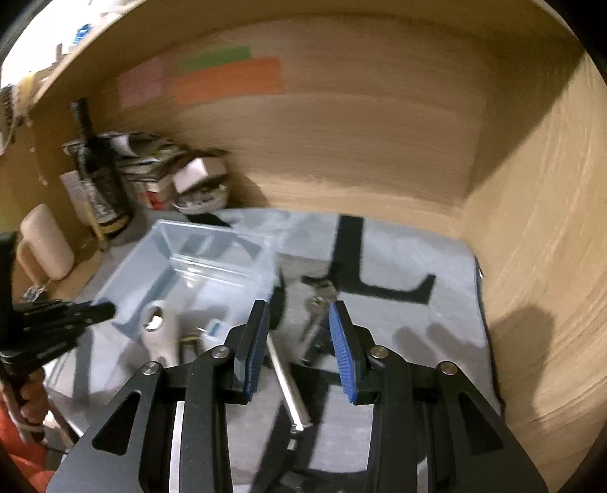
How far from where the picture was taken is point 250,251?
0.26 metres

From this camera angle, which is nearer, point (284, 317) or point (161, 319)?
point (161, 319)

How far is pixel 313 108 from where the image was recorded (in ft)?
1.00

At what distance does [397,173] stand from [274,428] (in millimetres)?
379

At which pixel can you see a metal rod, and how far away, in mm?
(288, 383), 186 mm

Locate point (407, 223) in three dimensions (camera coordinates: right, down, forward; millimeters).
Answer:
(200, -52, 388)

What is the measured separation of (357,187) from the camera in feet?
1.23

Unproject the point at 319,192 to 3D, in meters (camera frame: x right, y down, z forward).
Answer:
(0.039, -0.105, 0.399)

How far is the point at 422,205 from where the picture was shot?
35.7 centimetres

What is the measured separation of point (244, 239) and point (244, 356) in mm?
184

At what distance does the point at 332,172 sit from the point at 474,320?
0.31m

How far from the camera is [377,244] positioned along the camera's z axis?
324mm

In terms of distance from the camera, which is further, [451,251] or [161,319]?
[451,251]

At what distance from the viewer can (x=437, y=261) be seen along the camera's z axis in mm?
282

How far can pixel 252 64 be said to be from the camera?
271 mm

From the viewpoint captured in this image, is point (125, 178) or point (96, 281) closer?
point (96, 281)

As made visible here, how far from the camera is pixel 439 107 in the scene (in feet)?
0.81

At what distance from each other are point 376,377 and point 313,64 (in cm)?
36.6
